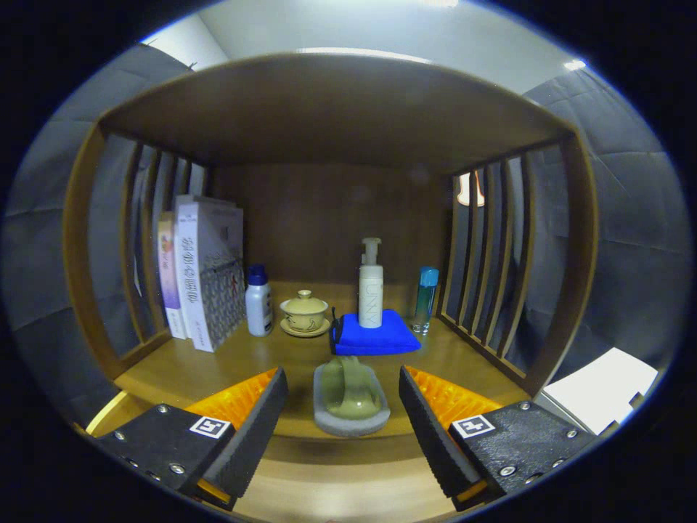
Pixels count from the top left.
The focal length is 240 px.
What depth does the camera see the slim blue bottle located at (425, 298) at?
412 millimetres
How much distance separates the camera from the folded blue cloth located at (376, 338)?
352 millimetres
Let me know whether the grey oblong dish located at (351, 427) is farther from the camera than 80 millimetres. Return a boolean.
true
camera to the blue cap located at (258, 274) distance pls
355 millimetres
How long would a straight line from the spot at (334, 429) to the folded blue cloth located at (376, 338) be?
202 millimetres
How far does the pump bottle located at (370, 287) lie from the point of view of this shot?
403 millimetres
